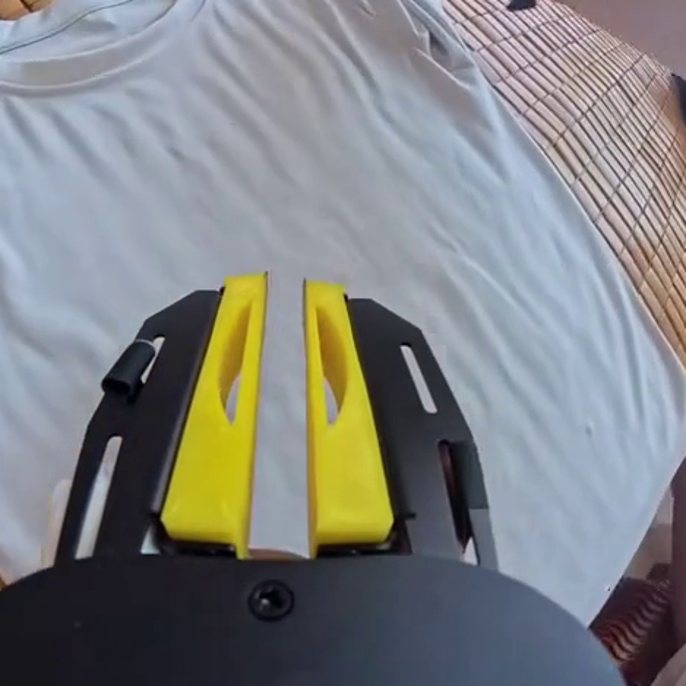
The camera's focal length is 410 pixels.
Question: I want to know how far the spot at pixel (601, 480) is from the camera. Roughly is fine. Tell me briefly.
Answer: Its depth is about 31cm.

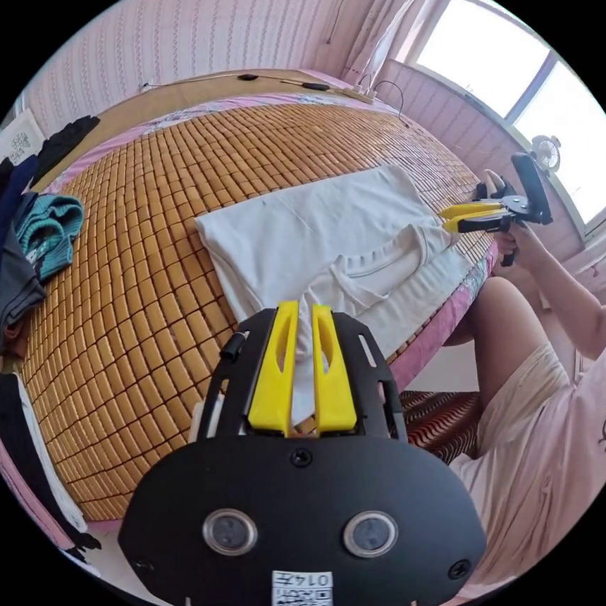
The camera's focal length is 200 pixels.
Question: I want to know how far the spot at pixel (204, 264) is from the camera. Roughly is fine. Tell me briefly.
Answer: Its depth is about 27cm.

